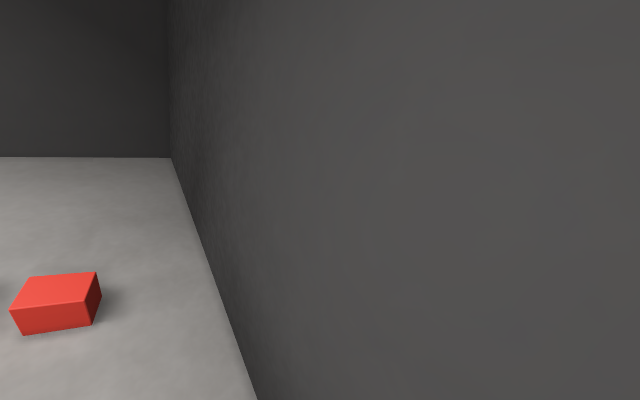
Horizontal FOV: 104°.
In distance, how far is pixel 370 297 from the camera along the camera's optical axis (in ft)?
1.54

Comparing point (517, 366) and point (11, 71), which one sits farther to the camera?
point (11, 71)

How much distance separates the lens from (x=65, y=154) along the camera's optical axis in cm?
206.2

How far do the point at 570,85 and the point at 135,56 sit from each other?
2619 mm

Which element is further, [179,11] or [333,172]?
[179,11]

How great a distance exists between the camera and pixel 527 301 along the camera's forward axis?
27.8 cm

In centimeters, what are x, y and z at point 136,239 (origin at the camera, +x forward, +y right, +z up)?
(157.5, -115.7, -24.9)

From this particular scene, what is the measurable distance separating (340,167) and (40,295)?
134.1 centimetres

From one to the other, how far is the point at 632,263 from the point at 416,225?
0.674 ft

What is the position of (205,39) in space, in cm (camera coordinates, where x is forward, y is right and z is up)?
(116.9, -53.6, 75.1)

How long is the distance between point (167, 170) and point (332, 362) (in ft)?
7.69

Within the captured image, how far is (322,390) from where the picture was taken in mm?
637

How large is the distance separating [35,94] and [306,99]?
7.876 ft

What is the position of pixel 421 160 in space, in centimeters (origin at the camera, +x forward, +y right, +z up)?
(36.3, 14.7, 5.7)

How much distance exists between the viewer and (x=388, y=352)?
0.45 m

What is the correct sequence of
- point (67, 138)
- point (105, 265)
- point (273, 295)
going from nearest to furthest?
point (273, 295) < point (105, 265) < point (67, 138)

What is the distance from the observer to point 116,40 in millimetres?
1857

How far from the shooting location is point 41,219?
4.952 ft

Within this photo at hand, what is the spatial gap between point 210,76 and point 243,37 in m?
0.43

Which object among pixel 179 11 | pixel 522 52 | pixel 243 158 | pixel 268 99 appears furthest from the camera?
pixel 179 11

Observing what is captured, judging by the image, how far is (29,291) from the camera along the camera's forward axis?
1.00 m

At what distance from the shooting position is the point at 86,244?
145.1cm

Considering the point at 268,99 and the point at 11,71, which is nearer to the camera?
the point at 268,99
